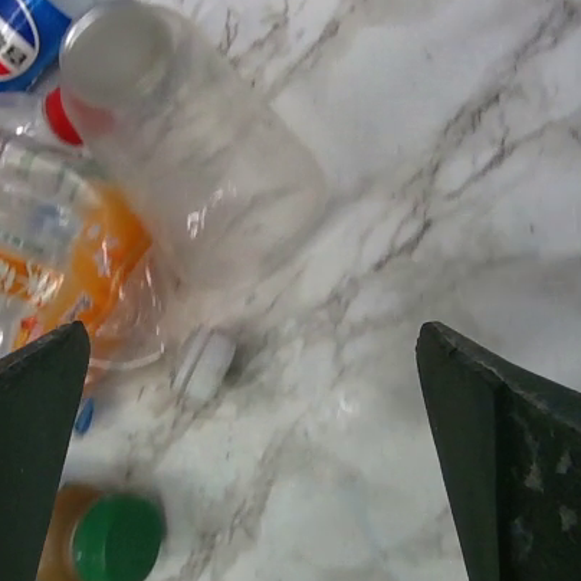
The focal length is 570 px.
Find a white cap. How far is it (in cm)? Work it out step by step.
Pixel: (204, 354)
Edge pixels: (185, 397), (218, 330)
Span in pixels = √((218 - 185)² + (397 - 330)²) = 75 px
Real span ≈ 3.2 cm
Distance = focal length × real span / span in pixels = 570 × 3.2 / 75 = 24.3 cm
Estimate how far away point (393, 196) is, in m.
0.24
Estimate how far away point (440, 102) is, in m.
0.23
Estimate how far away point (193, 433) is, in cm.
27.6
